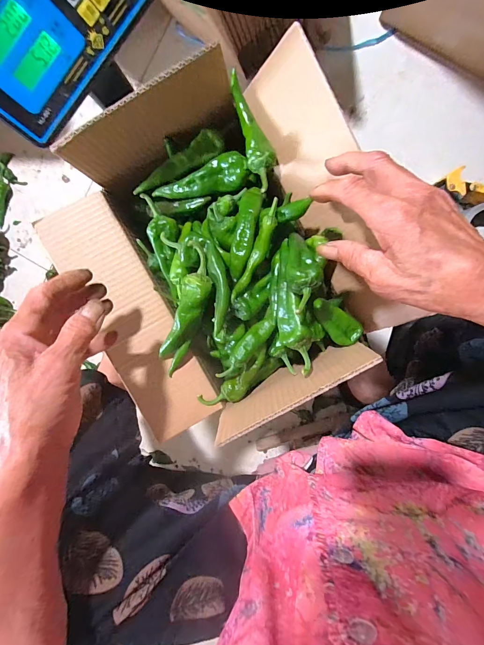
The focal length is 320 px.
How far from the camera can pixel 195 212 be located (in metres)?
0.362

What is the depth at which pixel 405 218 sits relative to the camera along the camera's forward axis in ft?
0.671

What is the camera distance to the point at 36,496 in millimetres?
228

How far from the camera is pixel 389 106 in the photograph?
627 mm

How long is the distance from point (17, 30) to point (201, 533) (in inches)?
22.16

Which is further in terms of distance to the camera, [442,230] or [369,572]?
[369,572]

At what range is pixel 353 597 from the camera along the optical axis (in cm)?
20.5

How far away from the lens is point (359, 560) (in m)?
0.247

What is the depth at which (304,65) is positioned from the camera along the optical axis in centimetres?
28.3

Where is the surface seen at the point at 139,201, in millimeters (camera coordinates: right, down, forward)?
(-120, -141, 371)

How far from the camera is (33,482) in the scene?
223 millimetres

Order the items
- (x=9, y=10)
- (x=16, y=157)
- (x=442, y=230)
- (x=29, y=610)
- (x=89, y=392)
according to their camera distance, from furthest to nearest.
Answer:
1. (x=16, y=157)
2. (x=89, y=392)
3. (x=9, y=10)
4. (x=29, y=610)
5. (x=442, y=230)

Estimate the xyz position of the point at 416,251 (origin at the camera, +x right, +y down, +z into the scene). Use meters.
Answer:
(0.113, -0.046, 0.205)

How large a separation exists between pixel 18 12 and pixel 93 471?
1.577 ft

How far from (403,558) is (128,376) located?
0.992 ft

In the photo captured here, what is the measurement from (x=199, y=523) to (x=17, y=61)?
534 mm

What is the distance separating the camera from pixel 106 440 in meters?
0.426

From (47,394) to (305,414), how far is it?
0.560m

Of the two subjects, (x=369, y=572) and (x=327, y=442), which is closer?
(x=369, y=572)

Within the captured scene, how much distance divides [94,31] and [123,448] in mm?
486

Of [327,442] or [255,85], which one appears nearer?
[255,85]

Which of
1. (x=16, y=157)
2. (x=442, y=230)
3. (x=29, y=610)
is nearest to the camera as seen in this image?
(x=442, y=230)

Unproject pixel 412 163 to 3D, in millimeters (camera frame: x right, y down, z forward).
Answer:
(335, -313, 624)
